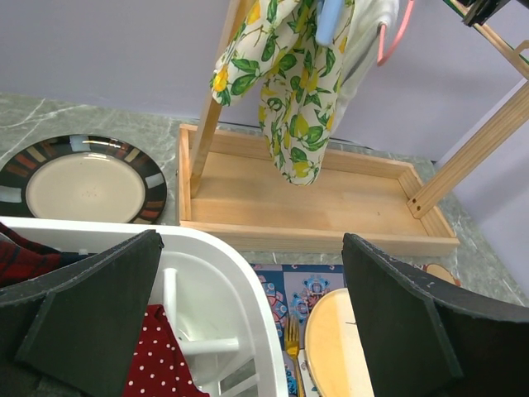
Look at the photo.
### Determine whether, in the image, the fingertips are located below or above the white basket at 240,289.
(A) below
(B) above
B

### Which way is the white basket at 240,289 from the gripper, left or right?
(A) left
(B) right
A

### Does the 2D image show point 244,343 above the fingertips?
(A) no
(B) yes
A

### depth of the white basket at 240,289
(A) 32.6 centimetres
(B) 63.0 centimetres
A

